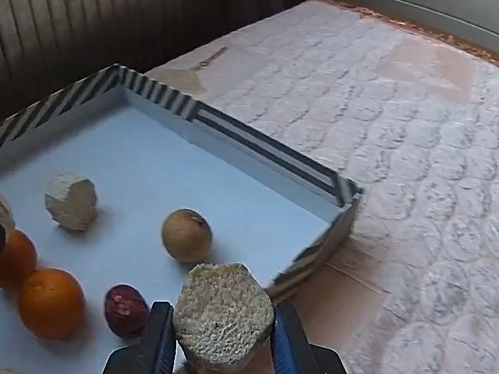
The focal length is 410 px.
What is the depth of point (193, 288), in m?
0.118
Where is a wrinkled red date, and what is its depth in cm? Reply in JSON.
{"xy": [126, 311], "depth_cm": 17.6}
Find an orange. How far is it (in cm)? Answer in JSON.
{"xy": [49, 299], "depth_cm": 17.0}
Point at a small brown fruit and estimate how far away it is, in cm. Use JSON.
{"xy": [185, 231], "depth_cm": 19.8}
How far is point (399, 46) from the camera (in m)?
0.418
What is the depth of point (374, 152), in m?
0.276
